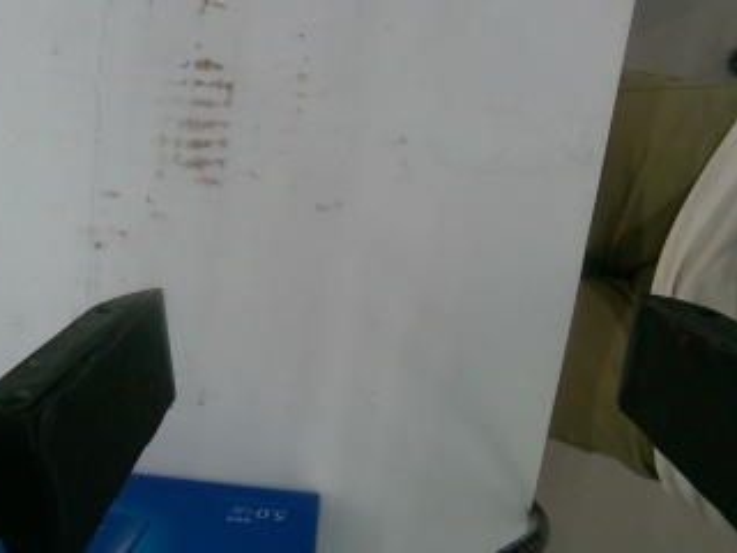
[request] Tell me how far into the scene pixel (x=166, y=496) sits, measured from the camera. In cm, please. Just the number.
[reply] 29.0
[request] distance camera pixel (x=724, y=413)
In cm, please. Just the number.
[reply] 7.5
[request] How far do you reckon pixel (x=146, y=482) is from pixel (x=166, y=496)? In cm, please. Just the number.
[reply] 2.1
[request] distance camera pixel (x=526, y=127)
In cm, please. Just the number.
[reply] 30.6
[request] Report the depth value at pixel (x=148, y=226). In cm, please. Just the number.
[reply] 29.8
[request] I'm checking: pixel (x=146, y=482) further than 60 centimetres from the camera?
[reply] No.
